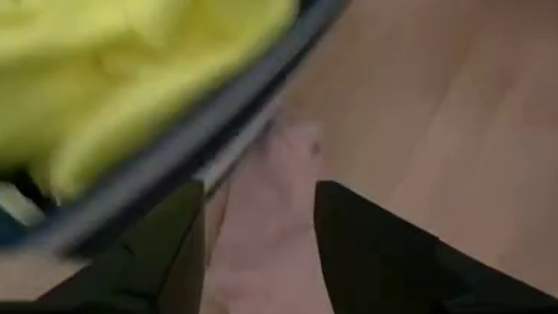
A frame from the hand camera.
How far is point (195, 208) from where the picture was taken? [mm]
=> 90mm
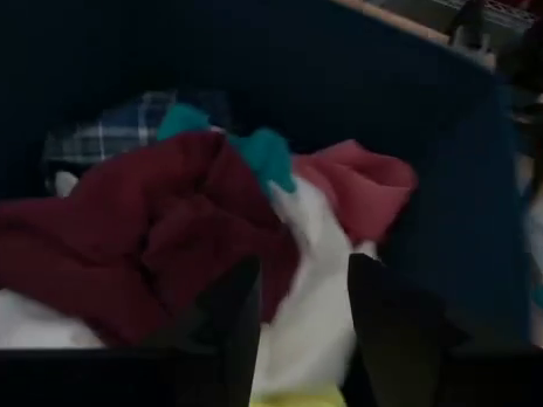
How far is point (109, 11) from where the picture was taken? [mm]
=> 238mm
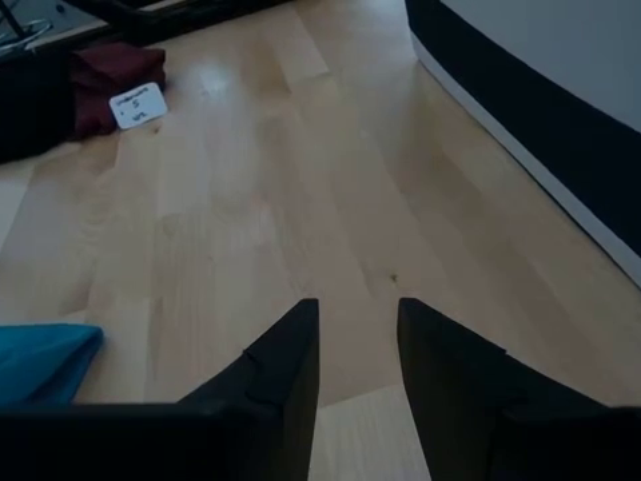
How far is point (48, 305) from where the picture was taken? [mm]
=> 284mm
